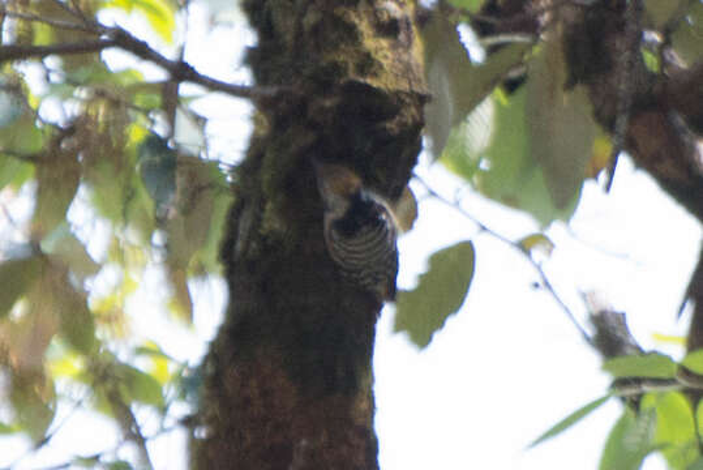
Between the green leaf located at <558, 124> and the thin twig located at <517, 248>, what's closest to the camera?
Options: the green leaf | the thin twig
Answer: the green leaf
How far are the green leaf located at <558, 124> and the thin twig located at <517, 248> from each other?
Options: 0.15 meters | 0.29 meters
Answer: 0.29 meters
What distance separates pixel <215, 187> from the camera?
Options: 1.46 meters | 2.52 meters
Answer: 1.46 meters
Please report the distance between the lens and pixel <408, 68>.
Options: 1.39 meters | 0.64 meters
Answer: 1.39 meters
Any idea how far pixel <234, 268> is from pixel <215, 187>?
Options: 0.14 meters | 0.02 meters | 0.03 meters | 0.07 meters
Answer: 0.14 meters
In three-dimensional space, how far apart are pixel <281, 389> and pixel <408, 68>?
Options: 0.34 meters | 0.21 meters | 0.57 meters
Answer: 0.34 meters
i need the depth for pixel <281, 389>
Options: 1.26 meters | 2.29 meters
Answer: 1.26 meters
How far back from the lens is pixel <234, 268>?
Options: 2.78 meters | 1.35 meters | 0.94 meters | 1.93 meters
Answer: 1.35 meters
